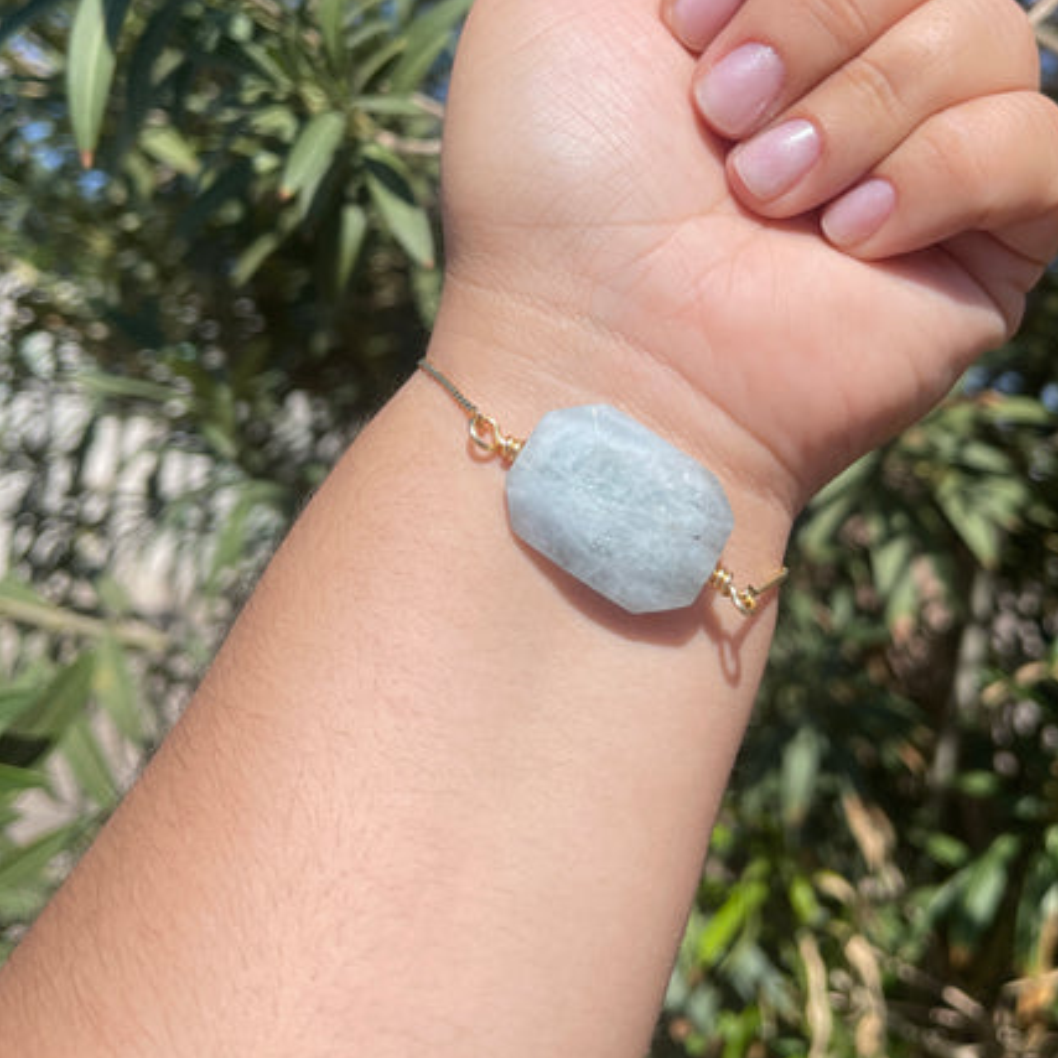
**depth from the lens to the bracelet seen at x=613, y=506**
23.8 centimetres

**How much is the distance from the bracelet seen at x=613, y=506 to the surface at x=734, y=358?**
3.3 centimetres

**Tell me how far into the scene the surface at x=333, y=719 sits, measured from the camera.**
23.2 centimetres

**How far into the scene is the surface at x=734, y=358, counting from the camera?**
25.9 centimetres

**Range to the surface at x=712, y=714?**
24.6 centimetres

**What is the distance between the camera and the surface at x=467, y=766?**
23.4 centimetres

